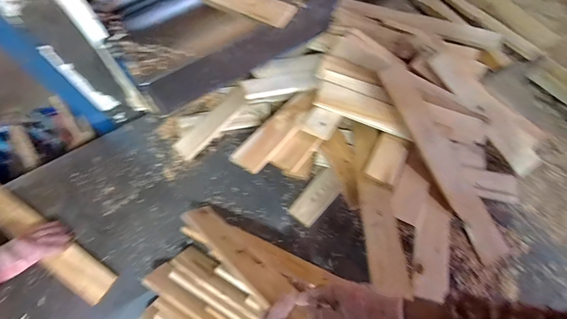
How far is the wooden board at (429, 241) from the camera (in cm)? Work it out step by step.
Opposite edges: (433, 198), (429, 299)
Real size ~ 21.2 cm
Size in the image = sqrt((433 - 429)**2 + (299 - 198)**2) = 101 px
Focal length ~ 300 px
Distance from the camera = focal length * real size / size in the image = 300 * 21.2 / 101 = 63.0 cm
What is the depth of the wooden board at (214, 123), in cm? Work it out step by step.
Opposite edges: (178, 154), (244, 91)
Real size ~ 27.1 cm
Size in the image = sqrt((244 - 178)**2 + (154 - 91)**2) = 91 px
Distance from the camera = focal length * real size / size in the image = 300 * 27.1 / 91 = 89.3 cm
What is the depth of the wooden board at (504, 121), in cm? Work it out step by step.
Opposite edges: (446, 50), (539, 165)
Real size ~ 38.8 cm
Size in the image = sqrt((539 - 446)**2 + (165 - 50)**2) = 148 px
Distance from the camera = focal length * real size / size in the image = 300 * 38.8 / 148 = 78.6 cm
